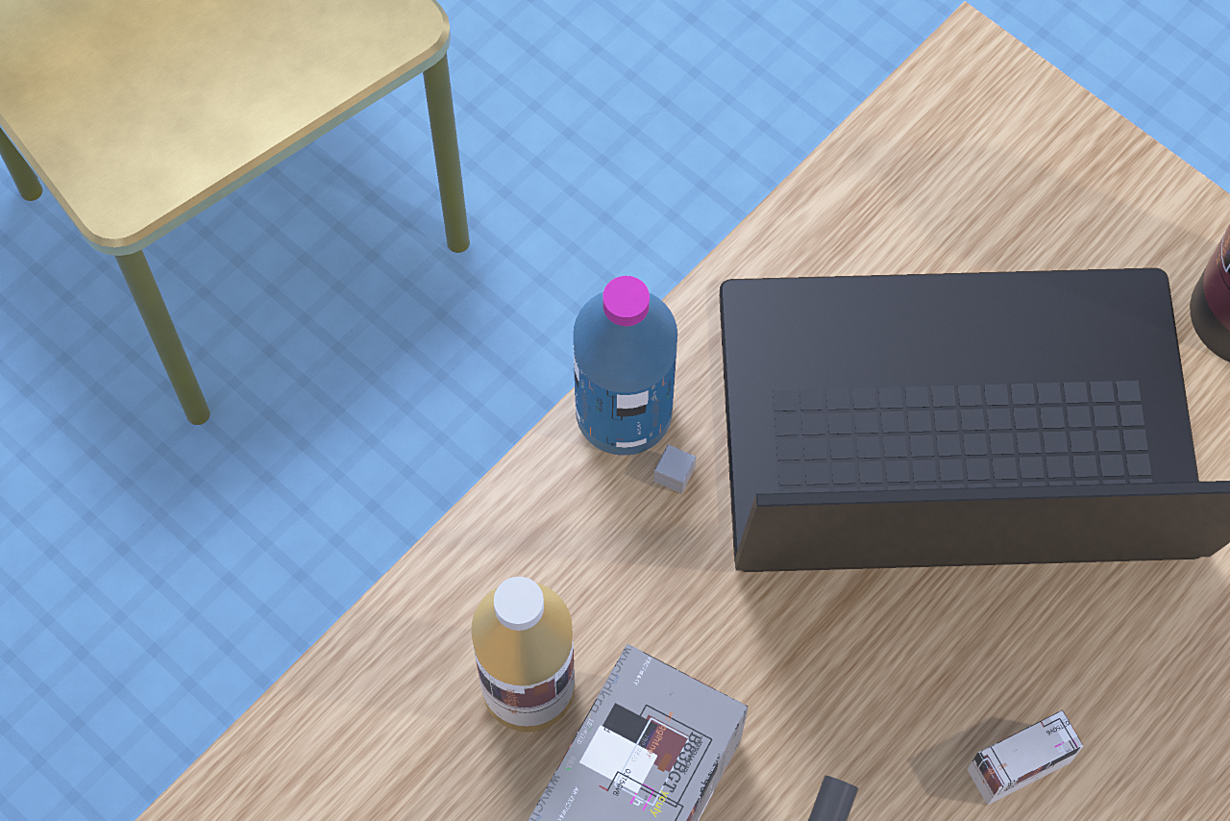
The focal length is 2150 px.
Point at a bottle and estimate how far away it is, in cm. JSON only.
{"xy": [525, 655], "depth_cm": 132.7}
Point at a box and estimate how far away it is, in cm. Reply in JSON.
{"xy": [1024, 757], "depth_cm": 140.4}
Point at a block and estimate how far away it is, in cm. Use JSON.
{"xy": [675, 468], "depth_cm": 151.0}
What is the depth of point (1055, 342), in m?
1.561
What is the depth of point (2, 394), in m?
2.568
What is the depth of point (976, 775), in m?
1.430
